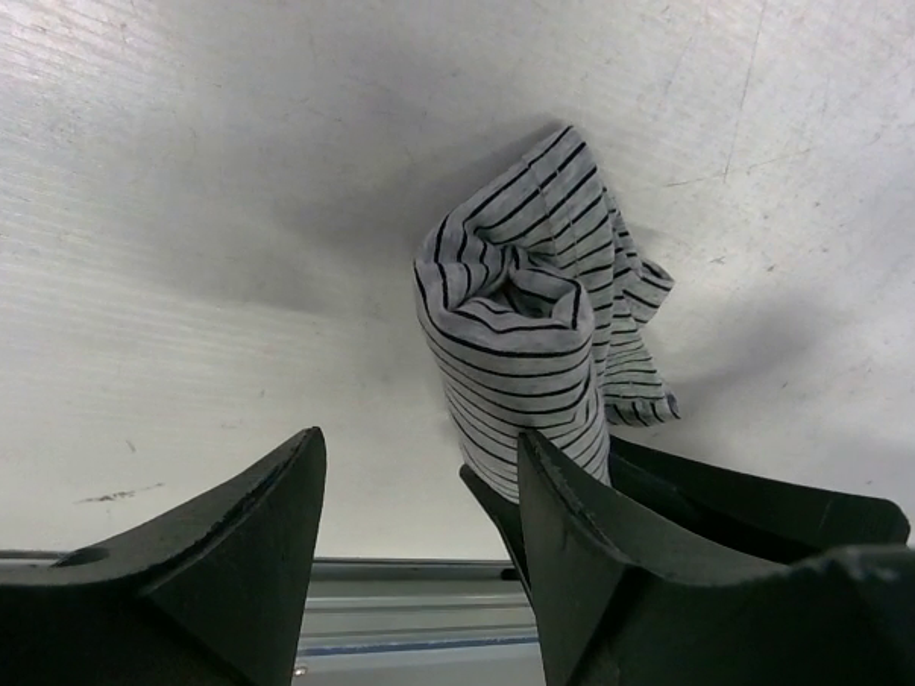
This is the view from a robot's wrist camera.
<question>What forward advance puts the fingertips level with the striped cloth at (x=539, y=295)?</question>
<answer>0.036 m</answer>
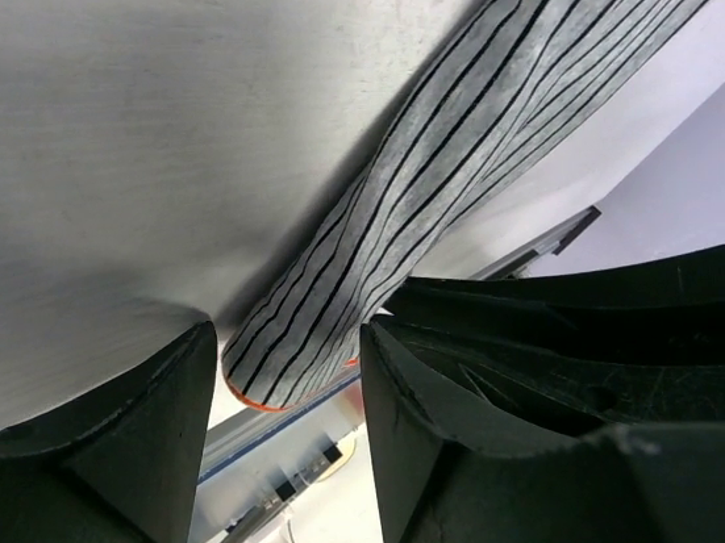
<question>What forward advance puts the fingertips level with the striped cloth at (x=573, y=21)?</question>
<answer>0.033 m</answer>
